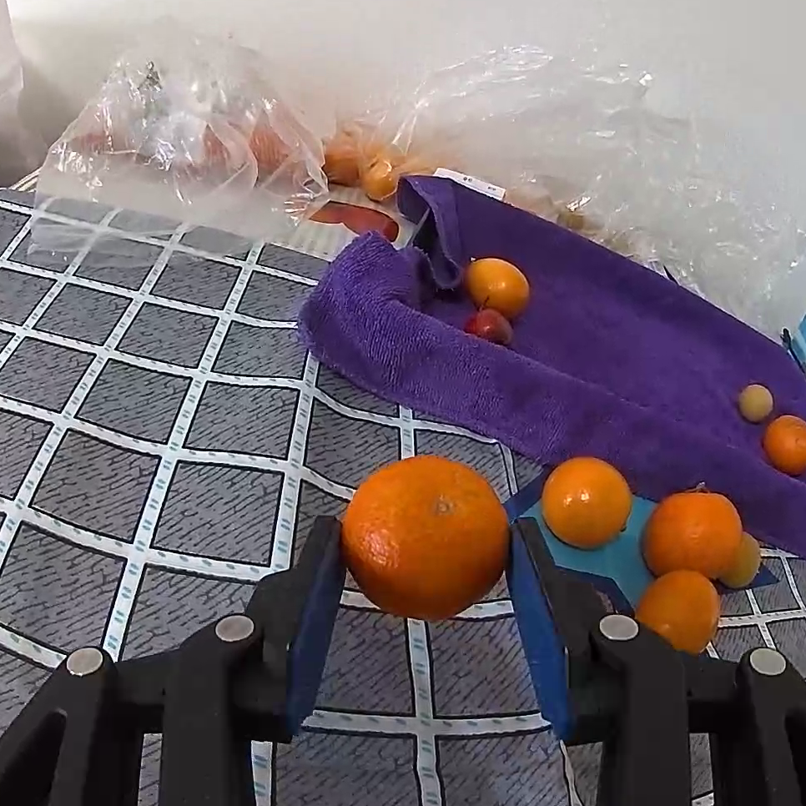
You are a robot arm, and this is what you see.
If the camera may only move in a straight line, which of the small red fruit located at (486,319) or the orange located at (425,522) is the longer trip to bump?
the small red fruit
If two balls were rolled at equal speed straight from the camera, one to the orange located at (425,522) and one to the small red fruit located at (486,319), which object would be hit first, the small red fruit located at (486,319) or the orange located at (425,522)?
the orange
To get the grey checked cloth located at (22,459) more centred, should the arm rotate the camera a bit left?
yes
